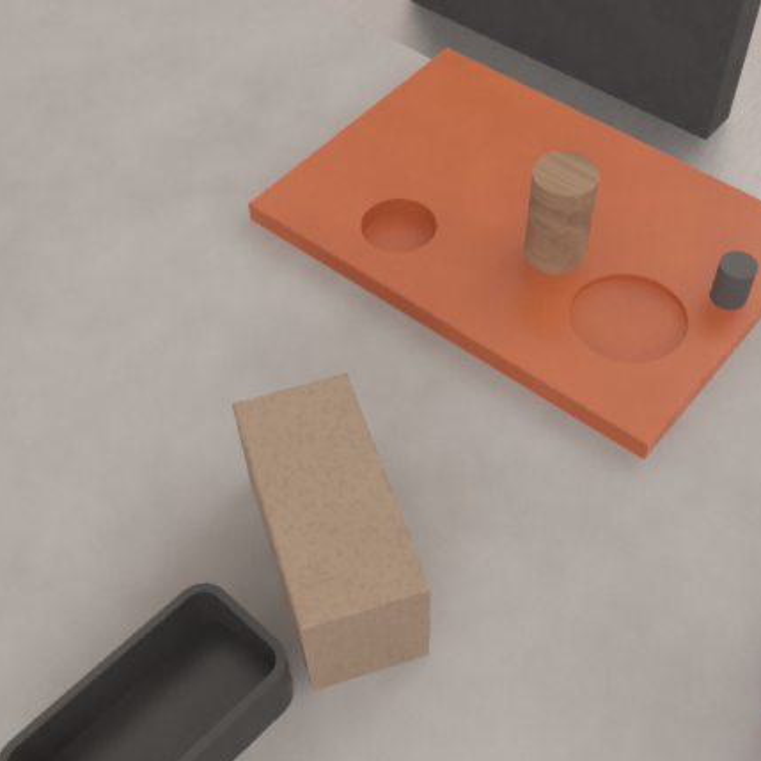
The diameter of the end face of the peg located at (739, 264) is 1.4 cm.
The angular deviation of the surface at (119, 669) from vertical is 1°.
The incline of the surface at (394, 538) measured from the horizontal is 0°.
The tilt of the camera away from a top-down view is 38°.
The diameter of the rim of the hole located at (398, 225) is 3.2 cm.
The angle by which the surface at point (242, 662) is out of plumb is 90°.
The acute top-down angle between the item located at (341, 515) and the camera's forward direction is 15°.
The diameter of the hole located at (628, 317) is 4.5 cm.
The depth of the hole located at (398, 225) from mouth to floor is 0.8 cm.
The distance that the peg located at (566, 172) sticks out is 4.1 cm.
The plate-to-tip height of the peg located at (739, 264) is 1.8 cm.
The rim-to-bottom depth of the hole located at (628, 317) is 0.3 cm.
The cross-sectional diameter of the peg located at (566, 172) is 2.5 cm.
